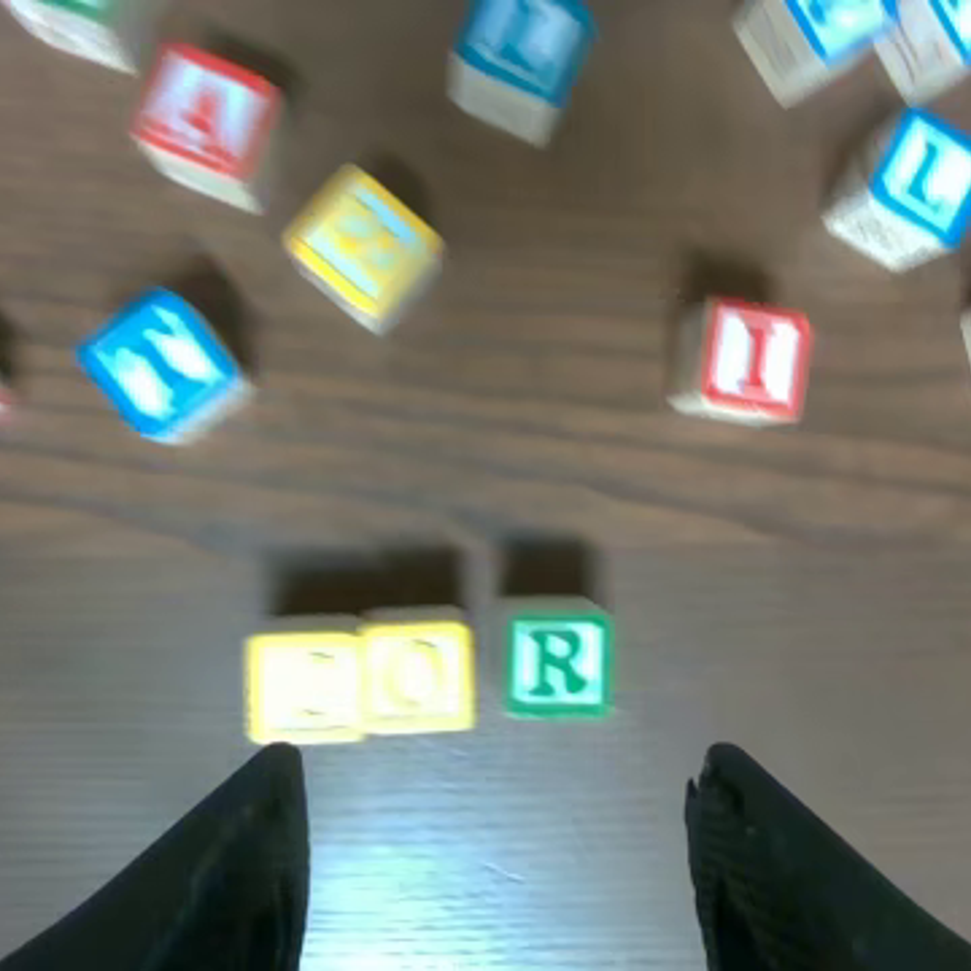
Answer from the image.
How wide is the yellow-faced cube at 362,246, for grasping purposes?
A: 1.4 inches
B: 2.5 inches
A
